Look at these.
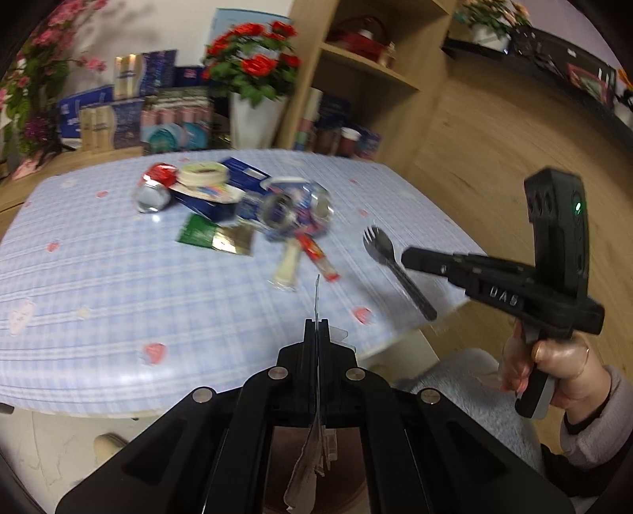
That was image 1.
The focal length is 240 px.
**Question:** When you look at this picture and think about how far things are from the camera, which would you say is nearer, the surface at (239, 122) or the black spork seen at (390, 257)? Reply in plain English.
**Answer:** The black spork seen at (390, 257), I think.

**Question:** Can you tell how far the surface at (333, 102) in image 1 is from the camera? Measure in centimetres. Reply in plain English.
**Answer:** Depth: 86.4cm.

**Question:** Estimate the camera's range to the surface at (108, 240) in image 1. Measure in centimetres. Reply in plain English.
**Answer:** The surface at (108, 240) in image 1 sits about 27.1cm away.

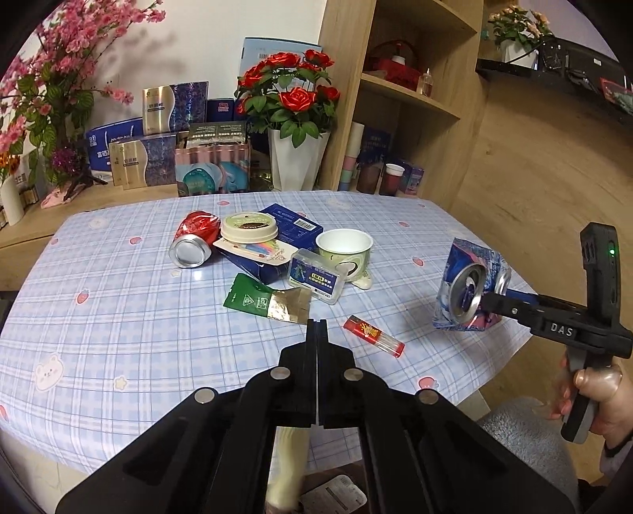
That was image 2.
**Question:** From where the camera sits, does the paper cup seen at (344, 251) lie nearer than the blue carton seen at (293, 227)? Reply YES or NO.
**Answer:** YES

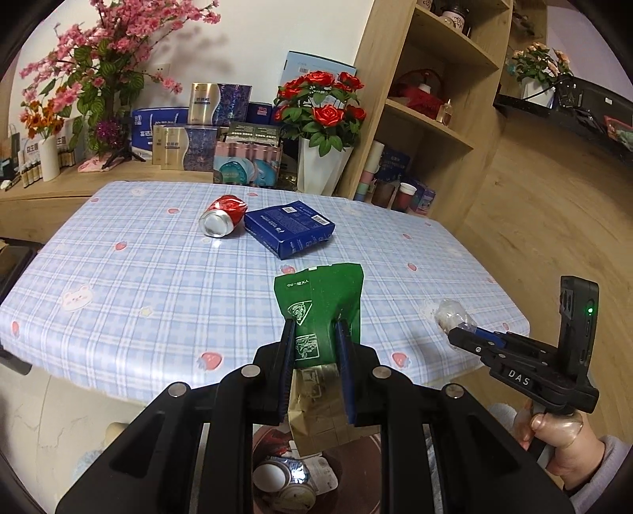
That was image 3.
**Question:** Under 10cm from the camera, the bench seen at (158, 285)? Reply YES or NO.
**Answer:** NO

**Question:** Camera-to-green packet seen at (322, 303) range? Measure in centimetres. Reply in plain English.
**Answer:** 13.1cm or so.

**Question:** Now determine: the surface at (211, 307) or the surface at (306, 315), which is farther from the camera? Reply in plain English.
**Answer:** That's the surface at (211, 307).

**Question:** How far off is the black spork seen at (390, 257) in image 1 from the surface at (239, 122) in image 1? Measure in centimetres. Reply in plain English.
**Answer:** It's about 61.2cm.

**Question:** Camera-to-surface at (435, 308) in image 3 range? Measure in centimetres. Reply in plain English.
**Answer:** Looks like 43.4cm.

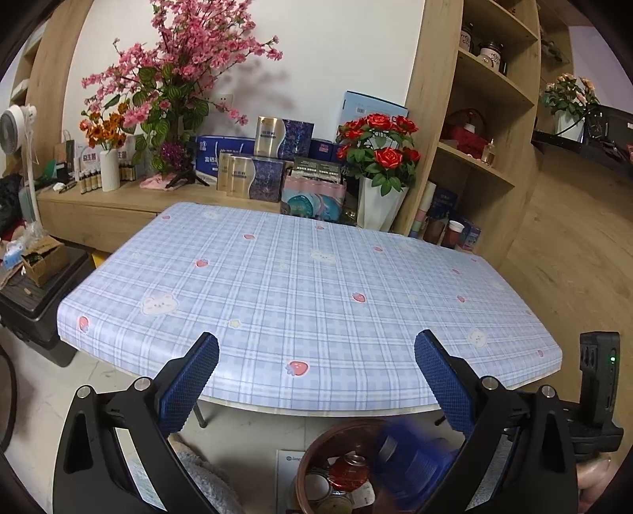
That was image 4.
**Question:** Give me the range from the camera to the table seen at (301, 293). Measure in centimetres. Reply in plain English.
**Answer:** That's 44.7cm.

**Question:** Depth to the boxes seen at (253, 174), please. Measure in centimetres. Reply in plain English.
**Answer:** About 86.3cm.

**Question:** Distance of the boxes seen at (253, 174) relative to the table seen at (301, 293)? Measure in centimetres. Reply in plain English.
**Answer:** Approximately 60.7cm.

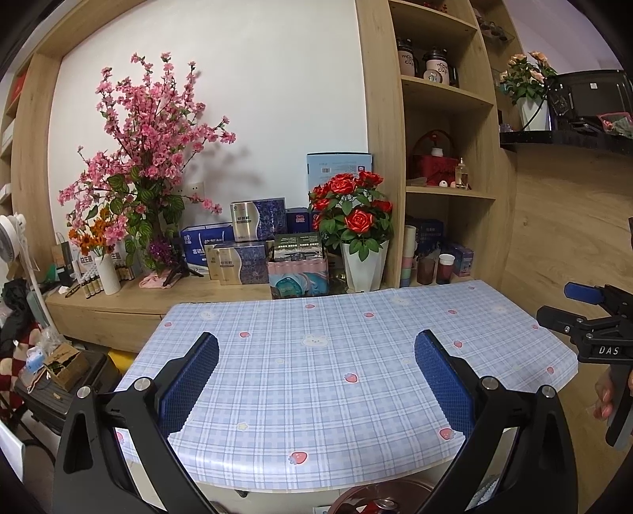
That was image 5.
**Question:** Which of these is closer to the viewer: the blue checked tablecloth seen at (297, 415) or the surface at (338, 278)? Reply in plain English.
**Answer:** That would be the blue checked tablecloth seen at (297, 415).

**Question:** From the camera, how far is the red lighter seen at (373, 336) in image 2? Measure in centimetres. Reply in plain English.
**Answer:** I'd estimate 29.6cm.

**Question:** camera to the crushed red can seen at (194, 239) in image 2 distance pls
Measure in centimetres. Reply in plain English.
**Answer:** Roughly 31.5cm.

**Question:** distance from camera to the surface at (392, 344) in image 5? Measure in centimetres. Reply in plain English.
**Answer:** Maybe 55.9cm.

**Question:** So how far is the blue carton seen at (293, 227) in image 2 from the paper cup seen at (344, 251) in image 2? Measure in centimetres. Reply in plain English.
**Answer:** ~10.7cm

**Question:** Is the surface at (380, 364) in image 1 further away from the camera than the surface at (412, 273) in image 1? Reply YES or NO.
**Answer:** YES

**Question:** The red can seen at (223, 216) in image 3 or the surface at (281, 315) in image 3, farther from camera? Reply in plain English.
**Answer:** The red can seen at (223, 216) in image 3.

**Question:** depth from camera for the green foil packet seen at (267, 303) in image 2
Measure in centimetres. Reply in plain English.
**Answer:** Looks like 30.0cm.

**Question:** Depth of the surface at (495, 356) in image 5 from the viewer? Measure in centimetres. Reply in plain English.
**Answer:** 44.9cm from the camera.

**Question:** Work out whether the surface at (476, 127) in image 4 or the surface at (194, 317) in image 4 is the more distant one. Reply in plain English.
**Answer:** I'd go with the surface at (476, 127) in image 4.

